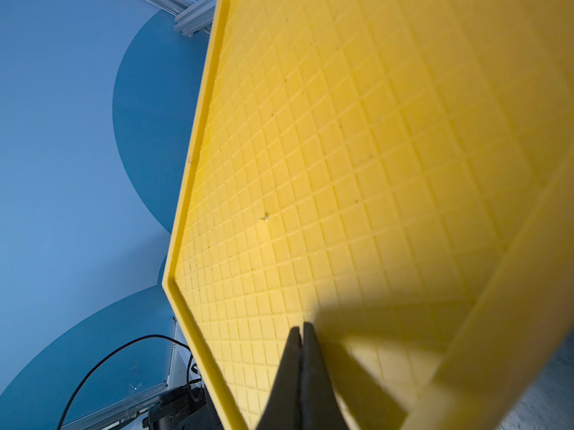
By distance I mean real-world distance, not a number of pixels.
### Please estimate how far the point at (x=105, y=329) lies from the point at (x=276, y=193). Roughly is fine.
780 millimetres

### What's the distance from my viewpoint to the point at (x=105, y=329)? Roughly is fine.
665 millimetres

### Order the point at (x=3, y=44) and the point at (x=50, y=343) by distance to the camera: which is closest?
The point at (x=3, y=44)

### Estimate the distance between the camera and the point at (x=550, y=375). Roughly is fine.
193 millimetres

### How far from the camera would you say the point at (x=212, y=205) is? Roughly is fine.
159 millimetres

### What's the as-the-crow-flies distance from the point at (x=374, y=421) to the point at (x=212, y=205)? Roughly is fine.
129 millimetres

